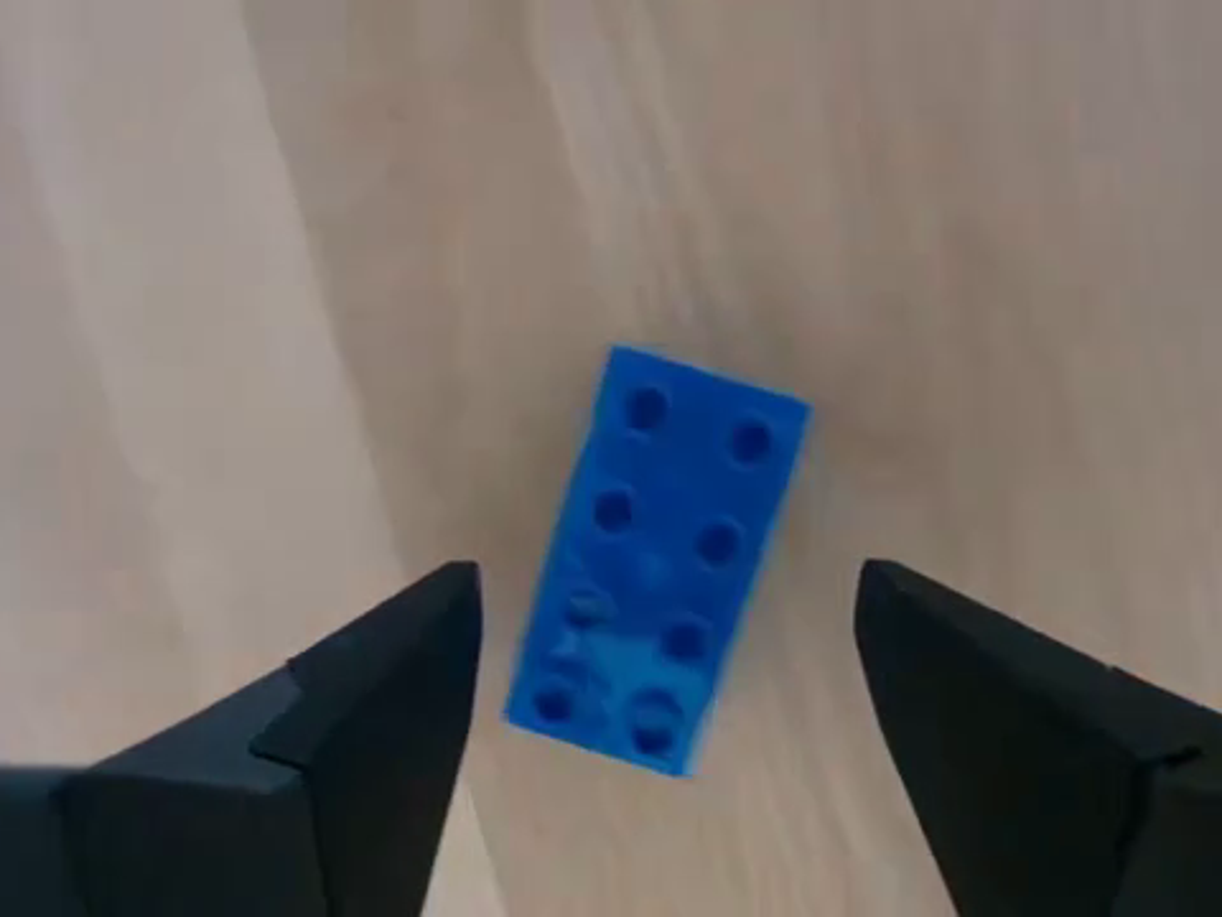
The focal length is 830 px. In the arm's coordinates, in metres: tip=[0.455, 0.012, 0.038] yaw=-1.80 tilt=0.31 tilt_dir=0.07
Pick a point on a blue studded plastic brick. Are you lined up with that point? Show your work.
Blue studded plastic brick: at (678, 485)
Spot straight below the gripper: (675, 577)
Error right in the image ≈ 0.000 m
Error up in the image ≈ 0.016 m
Image right, in the arm's axes = (cos(yaw), sin(yaw)) = (cos(-1.80), sin(-1.80)) = (-0.227, -0.974)
Image up, in the arm's axes = (-sin(yaw), cos(yaw)) = (0.974, -0.227)
Move = error right · image right + error up · image up = 0.000 · (-0.227, -0.974) + 0.016 · (0.974, -0.227) = (0.016, -0.004) m
New position = tip + move = (0.455, 0.012) + (0.016, -0.004) = (0.471, 0.008) m
Length of the move = √(0.016² + (-0.004)²) = 0.016 m
Lined up (within 0.02 m)? 0.016 < 0.02, so yes
